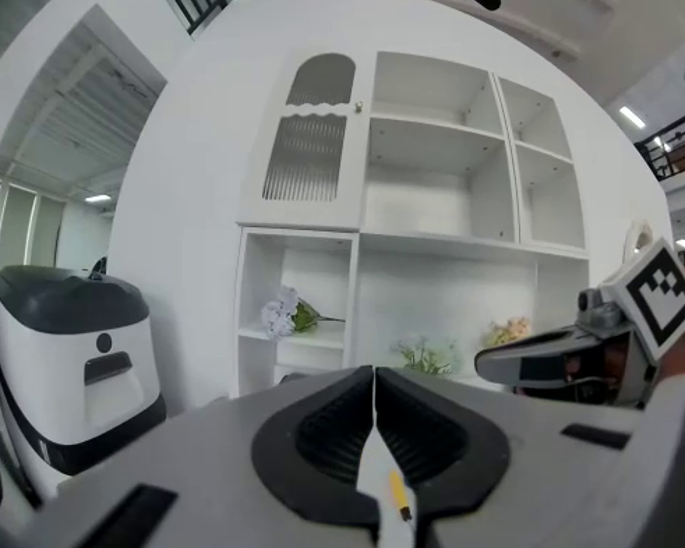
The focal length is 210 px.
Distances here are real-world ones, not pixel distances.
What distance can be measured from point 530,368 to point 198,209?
1073 mm

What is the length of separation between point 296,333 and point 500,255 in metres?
0.611

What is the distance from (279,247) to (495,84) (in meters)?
0.921

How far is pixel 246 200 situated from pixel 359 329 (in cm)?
51.1

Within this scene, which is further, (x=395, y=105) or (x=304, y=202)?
(x=395, y=105)

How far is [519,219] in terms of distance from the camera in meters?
0.413

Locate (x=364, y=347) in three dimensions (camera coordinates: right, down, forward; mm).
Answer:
(71, 250, 688)

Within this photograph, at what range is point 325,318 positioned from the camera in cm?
63.2

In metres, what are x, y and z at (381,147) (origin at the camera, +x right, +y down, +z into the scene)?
(0.115, -0.404, 0.593)

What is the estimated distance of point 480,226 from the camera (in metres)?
0.585

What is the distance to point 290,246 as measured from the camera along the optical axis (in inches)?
25.48

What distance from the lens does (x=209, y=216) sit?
79.0 cm

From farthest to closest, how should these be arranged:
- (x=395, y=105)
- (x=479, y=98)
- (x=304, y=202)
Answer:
(x=395, y=105) → (x=479, y=98) → (x=304, y=202)

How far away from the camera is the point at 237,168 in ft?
2.568

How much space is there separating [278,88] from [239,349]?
730 mm

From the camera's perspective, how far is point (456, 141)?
1.602ft

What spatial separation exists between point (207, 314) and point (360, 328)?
599 millimetres

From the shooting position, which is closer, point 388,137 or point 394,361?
point 388,137

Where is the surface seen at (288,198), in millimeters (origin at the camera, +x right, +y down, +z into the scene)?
(-129, -173, 470)

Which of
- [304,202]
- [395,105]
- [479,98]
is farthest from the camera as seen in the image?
[395,105]

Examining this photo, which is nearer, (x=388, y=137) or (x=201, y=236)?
(x=388, y=137)

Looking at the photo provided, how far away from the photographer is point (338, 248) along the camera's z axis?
61.2cm

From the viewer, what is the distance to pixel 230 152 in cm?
79.2
